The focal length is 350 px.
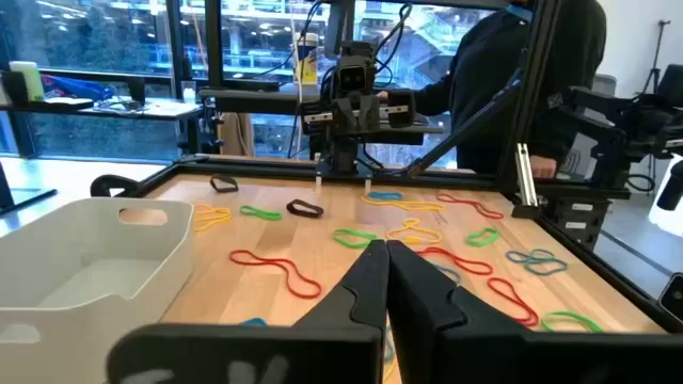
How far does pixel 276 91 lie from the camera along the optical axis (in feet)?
3.44

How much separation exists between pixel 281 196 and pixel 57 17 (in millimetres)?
3051

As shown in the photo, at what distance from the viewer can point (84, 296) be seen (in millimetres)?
354

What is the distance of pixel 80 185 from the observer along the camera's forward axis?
2.48 meters

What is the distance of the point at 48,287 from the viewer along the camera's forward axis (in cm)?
35.2

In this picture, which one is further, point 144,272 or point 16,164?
point 16,164

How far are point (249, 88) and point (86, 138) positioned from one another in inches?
101.92

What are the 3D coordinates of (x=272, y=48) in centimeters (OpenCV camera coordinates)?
(-56.9, -116.7, 271.9)

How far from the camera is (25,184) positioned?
2391 millimetres

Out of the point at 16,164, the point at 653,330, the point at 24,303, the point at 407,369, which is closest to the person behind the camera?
the point at 407,369

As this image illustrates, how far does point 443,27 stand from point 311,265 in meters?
2.70

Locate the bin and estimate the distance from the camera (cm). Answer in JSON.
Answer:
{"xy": [96, 256], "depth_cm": 40.9}

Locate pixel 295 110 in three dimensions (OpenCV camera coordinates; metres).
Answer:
(-0.149, -0.257, 1.035)

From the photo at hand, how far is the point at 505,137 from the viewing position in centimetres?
73.9

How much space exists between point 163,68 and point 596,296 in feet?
10.03

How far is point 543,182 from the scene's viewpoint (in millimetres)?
742

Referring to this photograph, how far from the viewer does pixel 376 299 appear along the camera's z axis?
6.7 cm

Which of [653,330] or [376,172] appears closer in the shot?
[653,330]
